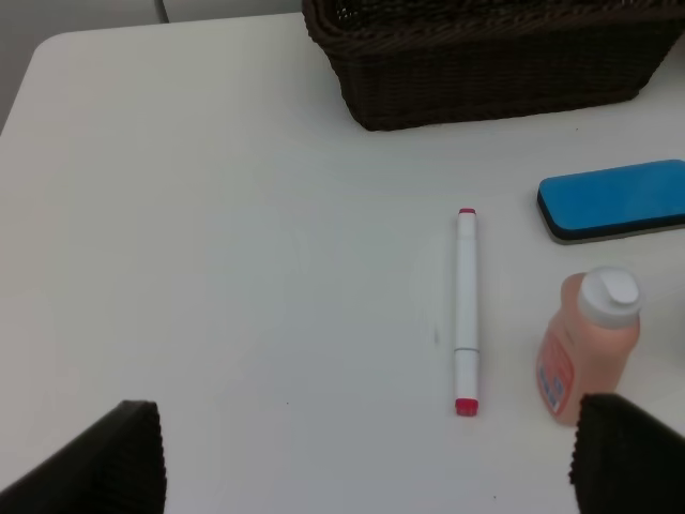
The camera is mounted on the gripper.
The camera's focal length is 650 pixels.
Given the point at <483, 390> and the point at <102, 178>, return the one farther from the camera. the point at <102, 178>
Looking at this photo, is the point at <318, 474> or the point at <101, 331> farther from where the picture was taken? the point at <101, 331>
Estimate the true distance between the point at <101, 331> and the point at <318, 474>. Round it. 18 cm
